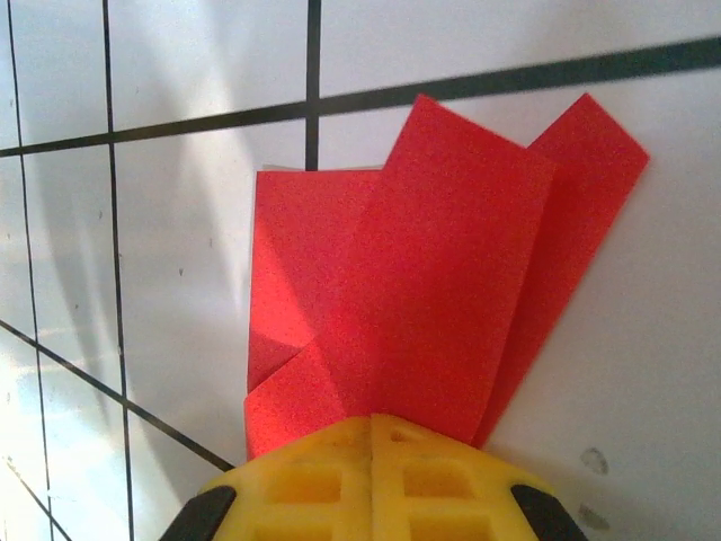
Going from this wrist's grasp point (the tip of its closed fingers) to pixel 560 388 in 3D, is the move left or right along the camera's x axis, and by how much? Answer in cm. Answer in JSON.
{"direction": "right", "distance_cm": 3.0}

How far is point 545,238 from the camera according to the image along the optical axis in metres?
0.07

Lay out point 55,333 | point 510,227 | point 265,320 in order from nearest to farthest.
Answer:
1. point 510,227
2. point 265,320
3. point 55,333

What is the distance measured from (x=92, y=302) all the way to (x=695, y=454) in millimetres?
199

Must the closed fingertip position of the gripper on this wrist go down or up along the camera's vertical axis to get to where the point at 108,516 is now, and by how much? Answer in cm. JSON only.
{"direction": "down", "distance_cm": 7.3}

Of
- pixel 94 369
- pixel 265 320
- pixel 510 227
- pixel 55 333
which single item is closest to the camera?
pixel 510 227

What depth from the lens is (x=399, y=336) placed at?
8.4 centimetres

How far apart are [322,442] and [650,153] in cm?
6.8

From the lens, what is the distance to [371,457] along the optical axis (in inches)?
2.81

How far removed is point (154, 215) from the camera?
0.472 feet

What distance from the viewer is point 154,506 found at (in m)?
0.17

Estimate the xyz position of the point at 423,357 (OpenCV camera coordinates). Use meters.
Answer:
(0.012, 0.015, 0.082)

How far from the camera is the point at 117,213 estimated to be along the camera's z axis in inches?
6.30

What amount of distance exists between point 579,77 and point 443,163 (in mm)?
23

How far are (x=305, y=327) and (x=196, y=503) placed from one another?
0.05m

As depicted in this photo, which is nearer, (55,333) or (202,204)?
(202,204)

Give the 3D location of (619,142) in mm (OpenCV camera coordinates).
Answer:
(37, -19, 62)

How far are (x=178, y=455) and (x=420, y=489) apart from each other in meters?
0.11

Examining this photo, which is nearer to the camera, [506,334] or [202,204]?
[506,334]

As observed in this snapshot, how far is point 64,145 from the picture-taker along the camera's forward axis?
0.18 meters

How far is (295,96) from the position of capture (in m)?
0.10

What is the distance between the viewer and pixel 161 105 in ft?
0.44

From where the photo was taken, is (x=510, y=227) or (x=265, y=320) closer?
(x=510, y=227)

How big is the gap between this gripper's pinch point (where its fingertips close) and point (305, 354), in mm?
23

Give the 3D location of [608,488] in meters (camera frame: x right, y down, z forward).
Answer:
(0.038, 0.033, 0.068)

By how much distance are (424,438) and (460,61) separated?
6.5 cm

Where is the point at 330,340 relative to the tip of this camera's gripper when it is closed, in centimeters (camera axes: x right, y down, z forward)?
(-0.8, -2.0, 0.3)
